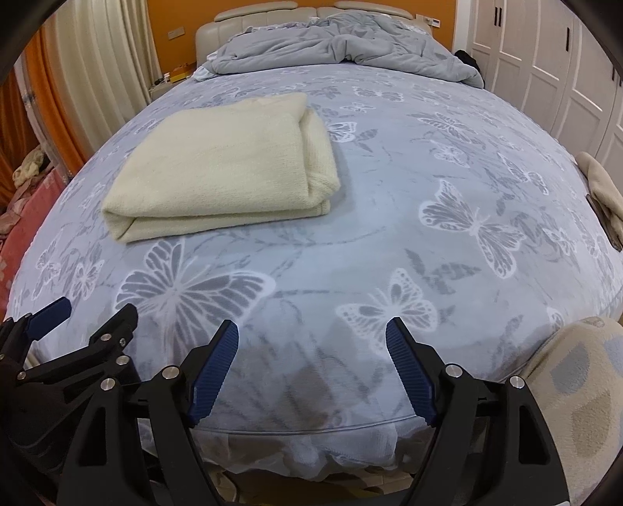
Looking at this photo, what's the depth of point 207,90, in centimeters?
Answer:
61.4cm
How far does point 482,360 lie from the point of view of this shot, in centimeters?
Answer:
13.4cm
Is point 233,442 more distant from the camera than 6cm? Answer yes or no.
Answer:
yes
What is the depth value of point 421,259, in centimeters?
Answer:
18.5cm
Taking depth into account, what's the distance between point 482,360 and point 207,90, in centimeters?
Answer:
94.7cm
